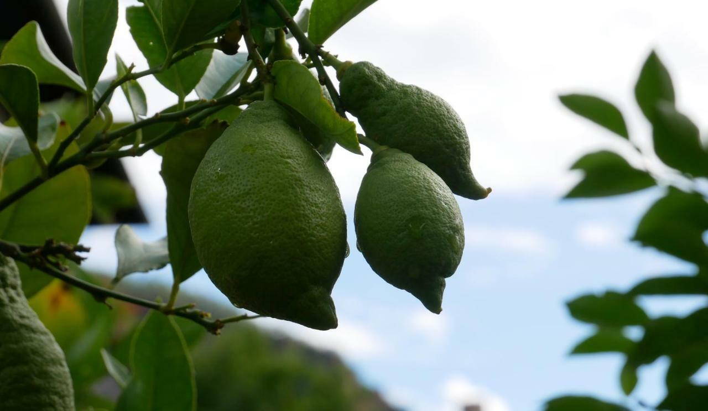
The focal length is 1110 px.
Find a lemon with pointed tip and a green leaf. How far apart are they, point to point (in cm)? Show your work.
Lemon with pointed tip: pixel (269, 219), depth: about 42.1 cm
Green leaf: pixel (180, 191), depth: about 54.6 cm
Offset across the image: about 5.5 cm
Depth offset = 54.6 - 42.1 = 12.5 cm
Straight-line distance = sqrt(offset across the image^2 + depth offset^2) = sqrt(5.5^2 + 12.5^2) = 13.7 cm
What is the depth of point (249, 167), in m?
0.432
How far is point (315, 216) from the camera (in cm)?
42.9
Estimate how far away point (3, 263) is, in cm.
53.6
